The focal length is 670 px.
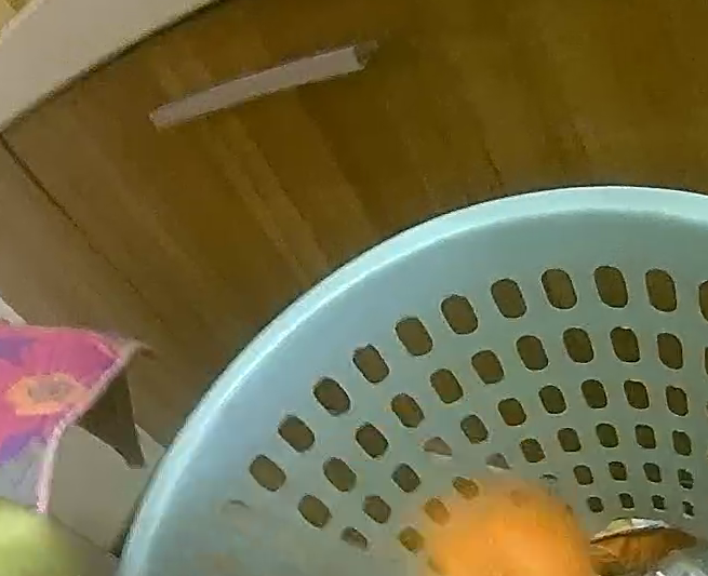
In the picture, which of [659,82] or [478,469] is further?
[478,469]

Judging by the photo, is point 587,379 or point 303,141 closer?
point 587,379

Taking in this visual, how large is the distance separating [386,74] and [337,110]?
0.037 m

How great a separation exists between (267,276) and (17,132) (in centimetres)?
22.7

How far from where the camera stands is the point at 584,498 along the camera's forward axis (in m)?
0.326

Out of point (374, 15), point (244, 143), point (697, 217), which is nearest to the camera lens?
point (697, 217)

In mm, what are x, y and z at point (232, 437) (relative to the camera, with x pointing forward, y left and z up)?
(248, 47, -55)

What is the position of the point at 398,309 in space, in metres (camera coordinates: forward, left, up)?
(0.263, -0.017, -0.008)

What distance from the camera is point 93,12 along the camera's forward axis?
0.289 meters

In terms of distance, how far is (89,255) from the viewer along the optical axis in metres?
0.562

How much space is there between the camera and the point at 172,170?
39.3cm

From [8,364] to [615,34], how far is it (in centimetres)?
28.5

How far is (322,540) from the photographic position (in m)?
0.275

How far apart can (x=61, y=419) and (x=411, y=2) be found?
19.7 cm

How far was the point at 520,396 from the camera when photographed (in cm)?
28.8

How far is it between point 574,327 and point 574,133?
0.079 m

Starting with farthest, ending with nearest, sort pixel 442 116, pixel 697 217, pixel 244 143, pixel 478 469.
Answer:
1. pixel 244 143
2. pixel 478 469
3. pixel 442 116
4. pixel 697 217

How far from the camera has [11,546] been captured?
0.098m

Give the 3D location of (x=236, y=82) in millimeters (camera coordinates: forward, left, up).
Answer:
(296, 55, 96)

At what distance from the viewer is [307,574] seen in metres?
0.265

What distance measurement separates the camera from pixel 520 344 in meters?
0.271

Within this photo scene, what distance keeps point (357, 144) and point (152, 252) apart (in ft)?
0.826

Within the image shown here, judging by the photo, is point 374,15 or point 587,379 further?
point 587,379
